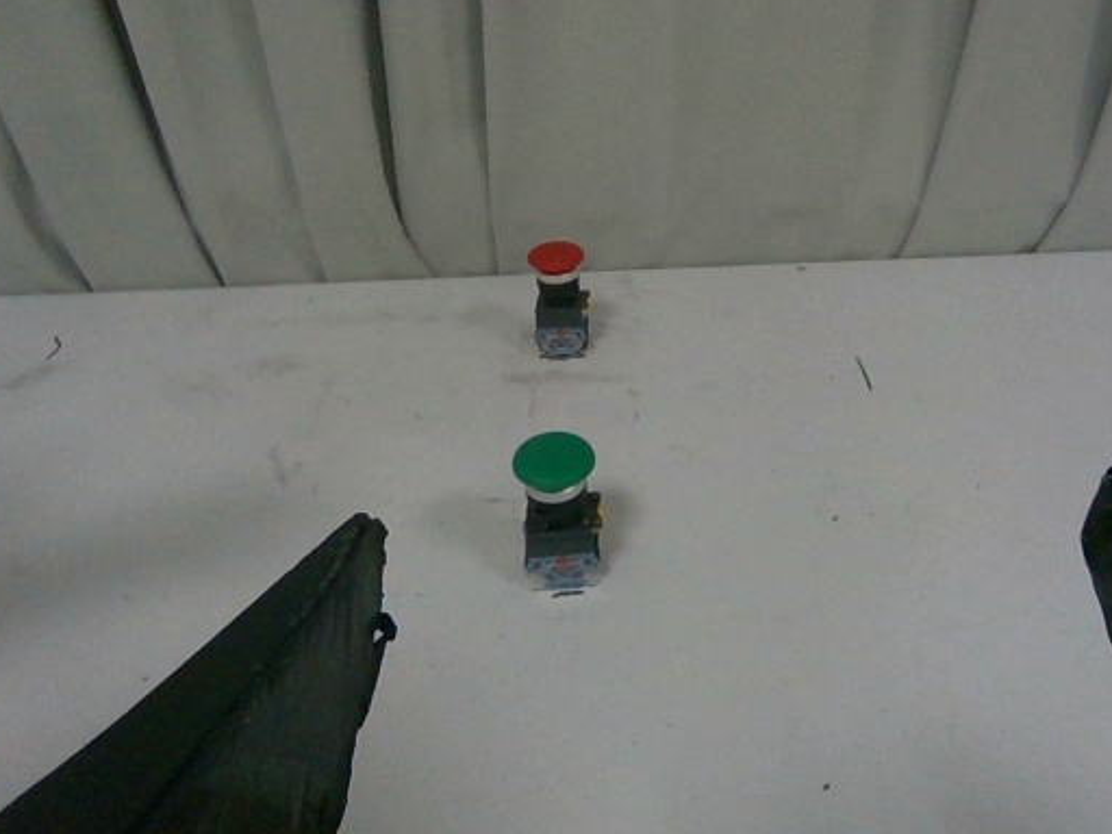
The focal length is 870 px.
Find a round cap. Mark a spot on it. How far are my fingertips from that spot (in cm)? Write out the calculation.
Where the fingertips would meet: at (701, 518), depth ≈ 10.0 cm
Round cap: at (552, 463), depth ≈ 39.3 cm
Ahead = object depth - fingertip depth = 39.3 - 10.0 = 29.3 cm
Right of the fingertips ≈ -4.5 cm
Down from the fingertips ≈ 4.1 cm
Distance = √(ahead² + right² + down²) = √(29.3² + (-4.5)² + 4.1²) = 29.9 cm
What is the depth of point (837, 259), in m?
0.722
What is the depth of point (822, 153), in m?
0.655
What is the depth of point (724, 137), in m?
0.643
